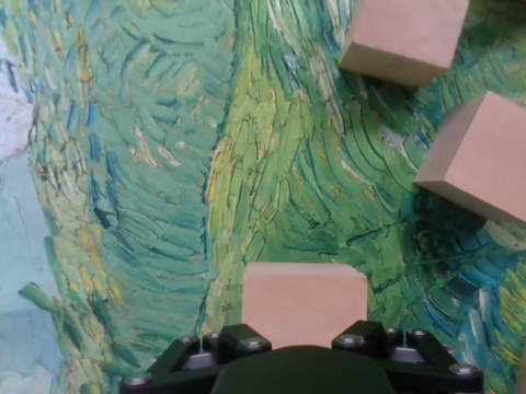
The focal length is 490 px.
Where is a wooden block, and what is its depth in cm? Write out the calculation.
Location: (402, 36)
Endpoints: (353, 20), (455, 48)
Size in pixels = √((455 - 353)² + (48 - 20)²) = 106 px
Real size ≈ 6.0 cm
Distance = focal length × real size / size in pixels = 490 × 6.0 / 106 = 27.7 cm
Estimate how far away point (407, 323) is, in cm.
34.0
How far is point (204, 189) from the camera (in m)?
0.327
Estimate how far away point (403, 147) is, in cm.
33.8
